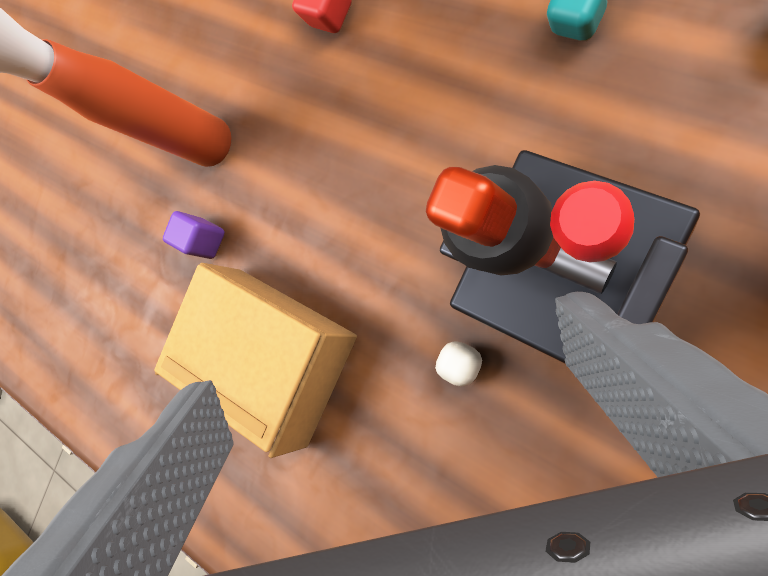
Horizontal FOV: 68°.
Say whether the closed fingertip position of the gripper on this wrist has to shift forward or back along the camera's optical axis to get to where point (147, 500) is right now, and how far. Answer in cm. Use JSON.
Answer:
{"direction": "back", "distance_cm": 5.4}

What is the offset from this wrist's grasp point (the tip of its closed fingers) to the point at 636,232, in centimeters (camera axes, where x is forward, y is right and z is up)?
(14.2, 14.2, 5.9)

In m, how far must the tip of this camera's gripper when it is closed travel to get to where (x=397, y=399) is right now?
0.251

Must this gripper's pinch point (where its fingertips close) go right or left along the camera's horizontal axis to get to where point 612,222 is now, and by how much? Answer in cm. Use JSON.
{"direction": "right", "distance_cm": 6.0}

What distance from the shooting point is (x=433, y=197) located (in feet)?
0.532

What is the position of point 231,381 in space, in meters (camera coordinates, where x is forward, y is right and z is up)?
(0.425, -0.113, -0.069)

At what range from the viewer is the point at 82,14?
61.9 cm

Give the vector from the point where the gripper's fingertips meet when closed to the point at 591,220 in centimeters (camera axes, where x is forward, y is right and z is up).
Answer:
(-2.8, 5.5, 4.6)

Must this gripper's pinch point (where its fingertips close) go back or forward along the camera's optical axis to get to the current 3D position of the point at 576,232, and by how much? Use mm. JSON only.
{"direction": "back", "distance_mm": 27}

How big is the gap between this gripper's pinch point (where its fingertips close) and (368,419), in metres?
0.263

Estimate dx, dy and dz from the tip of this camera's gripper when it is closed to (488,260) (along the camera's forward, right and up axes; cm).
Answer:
(0.3, 3.2, 3.6)

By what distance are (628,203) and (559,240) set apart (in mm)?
20

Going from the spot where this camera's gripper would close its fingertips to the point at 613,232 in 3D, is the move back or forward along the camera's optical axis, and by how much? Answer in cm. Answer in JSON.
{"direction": "back", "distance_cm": 3.1}

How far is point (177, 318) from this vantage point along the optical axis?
0.452m

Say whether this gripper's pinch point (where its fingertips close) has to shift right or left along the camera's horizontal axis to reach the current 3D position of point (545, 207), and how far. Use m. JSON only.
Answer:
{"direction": "right", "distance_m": 0.051}

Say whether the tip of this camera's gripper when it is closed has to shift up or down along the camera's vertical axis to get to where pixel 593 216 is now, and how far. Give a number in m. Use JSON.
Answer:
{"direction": "up", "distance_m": 0.047}

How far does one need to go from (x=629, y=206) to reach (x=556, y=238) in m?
0.021

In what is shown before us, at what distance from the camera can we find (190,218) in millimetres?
482

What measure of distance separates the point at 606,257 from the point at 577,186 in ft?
0.071

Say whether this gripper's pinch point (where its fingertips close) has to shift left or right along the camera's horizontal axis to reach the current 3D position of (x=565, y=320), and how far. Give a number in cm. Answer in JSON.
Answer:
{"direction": "right", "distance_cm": 5.1}
